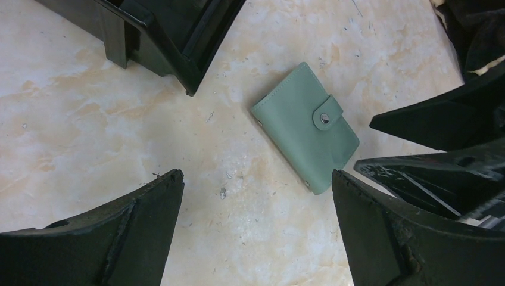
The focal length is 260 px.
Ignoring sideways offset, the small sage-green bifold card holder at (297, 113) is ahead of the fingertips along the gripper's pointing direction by 8.8 cm.
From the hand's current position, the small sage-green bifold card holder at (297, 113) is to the right.
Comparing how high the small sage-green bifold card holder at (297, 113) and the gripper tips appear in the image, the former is higher.
